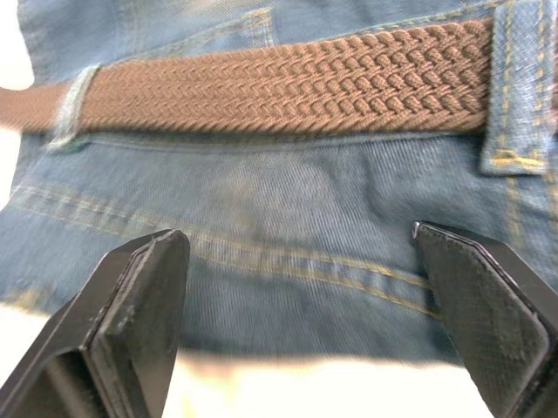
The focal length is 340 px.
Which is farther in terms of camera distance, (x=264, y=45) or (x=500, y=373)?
(x=264, y=45)

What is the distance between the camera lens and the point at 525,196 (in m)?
0.085

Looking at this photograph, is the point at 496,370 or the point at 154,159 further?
the point at 154,159

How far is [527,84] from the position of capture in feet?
0.269

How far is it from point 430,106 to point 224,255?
0.076 m

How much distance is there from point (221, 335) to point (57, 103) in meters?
0.131

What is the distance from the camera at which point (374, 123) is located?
0.102 m

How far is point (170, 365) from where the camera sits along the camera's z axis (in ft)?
0.252

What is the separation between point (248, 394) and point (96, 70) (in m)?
0.153

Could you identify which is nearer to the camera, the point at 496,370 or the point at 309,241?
the point at 496,370

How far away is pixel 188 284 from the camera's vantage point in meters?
0.112

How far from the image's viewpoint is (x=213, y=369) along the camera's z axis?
11.0 centimetres

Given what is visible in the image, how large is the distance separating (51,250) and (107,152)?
0.044 metres

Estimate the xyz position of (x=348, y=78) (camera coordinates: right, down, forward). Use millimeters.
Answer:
(22, -40, 107)

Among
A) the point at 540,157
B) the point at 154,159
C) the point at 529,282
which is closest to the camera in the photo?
the point at 529,282

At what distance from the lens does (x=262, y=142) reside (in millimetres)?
116

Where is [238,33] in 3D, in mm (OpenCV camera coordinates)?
(-17, -75, 147)

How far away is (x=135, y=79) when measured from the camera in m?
0.145

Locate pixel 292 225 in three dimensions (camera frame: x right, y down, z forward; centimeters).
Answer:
(0.5, 0.6, 10.4)

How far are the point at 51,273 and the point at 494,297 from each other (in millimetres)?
140

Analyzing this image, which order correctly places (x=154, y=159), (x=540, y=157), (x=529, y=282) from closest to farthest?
(x=529, y=282) < (x=540, y=157) < (x=154, y=159)

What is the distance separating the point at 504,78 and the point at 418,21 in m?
0.038

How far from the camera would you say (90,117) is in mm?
148
